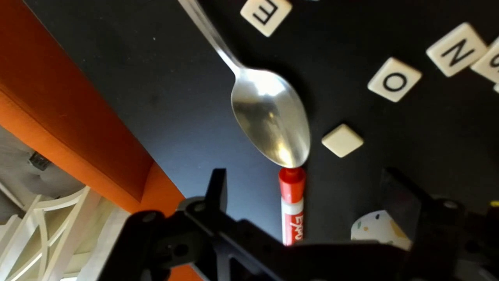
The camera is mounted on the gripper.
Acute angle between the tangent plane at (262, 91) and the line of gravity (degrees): 78
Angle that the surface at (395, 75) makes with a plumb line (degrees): 89
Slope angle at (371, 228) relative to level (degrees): 84
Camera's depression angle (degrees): 48
